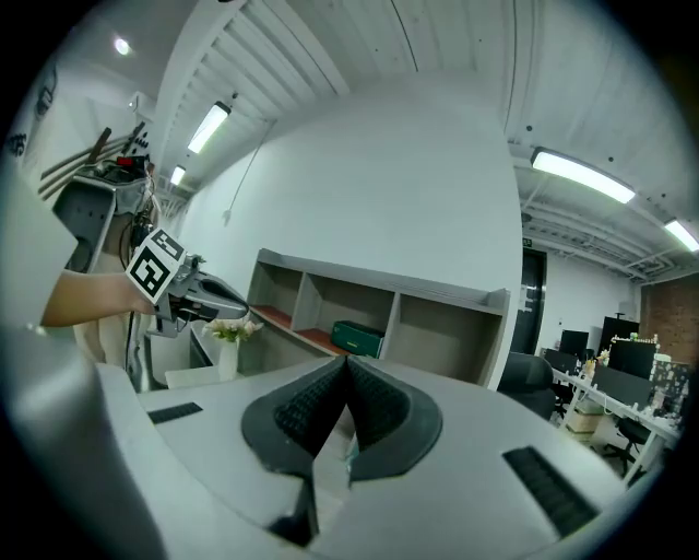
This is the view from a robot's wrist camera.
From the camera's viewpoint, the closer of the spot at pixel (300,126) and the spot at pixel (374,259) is the spot at pixel (374,259).
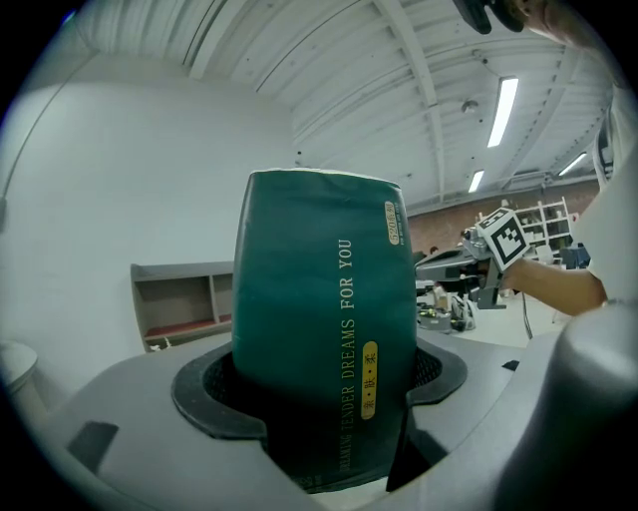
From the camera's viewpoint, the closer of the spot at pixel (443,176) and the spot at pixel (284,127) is the spot at pixel (284,127).
